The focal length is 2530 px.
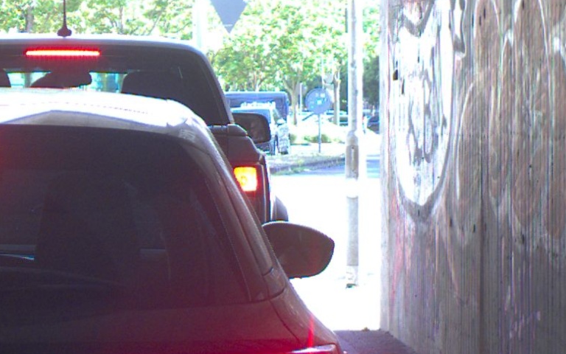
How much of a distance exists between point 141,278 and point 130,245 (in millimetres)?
63

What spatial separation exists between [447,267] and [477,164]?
1.17 meters

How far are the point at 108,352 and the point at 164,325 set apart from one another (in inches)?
6.5

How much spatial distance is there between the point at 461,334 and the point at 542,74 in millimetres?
2724

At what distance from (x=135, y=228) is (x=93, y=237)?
0.12 m

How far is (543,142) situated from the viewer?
10.9 meters

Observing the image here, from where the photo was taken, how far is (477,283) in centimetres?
1275

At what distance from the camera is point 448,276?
13823 mm

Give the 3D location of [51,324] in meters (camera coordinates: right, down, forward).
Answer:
(-0.40, 0.26, 4.38)

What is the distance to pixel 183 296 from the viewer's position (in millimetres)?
4535

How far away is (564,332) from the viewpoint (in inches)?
412

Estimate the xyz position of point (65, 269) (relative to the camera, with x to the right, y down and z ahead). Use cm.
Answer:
(-40, 17, 465)

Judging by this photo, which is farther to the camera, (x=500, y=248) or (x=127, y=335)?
(x=500, y=248)

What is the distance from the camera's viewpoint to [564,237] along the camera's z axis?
408 inches

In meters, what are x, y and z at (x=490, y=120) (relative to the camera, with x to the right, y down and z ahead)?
(1.01, -0.27, 12.37)

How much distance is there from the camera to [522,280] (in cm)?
1149

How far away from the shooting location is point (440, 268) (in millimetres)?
14238

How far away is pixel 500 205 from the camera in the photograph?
1201 cm

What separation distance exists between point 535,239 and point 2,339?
6.87 metres
